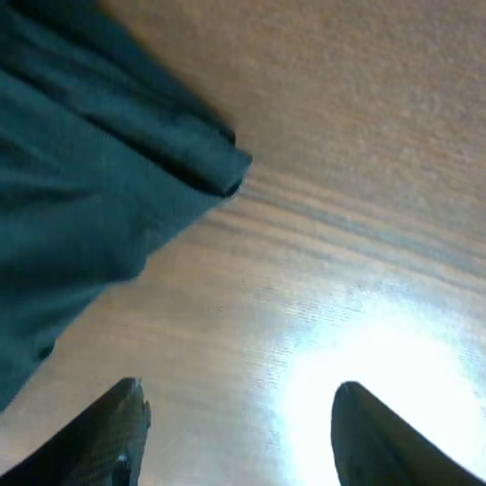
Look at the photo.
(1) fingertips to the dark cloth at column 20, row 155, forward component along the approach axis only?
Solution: Close to 0.138 m.
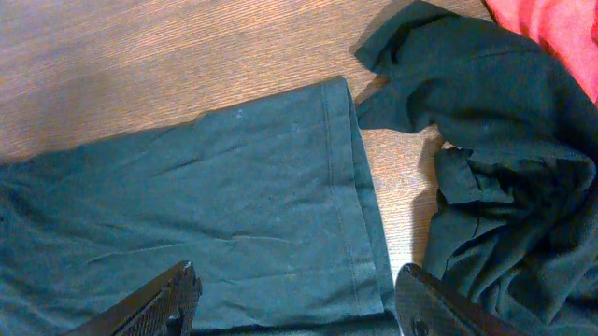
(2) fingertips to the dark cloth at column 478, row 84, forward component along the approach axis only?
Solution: Close to 0.190 m.
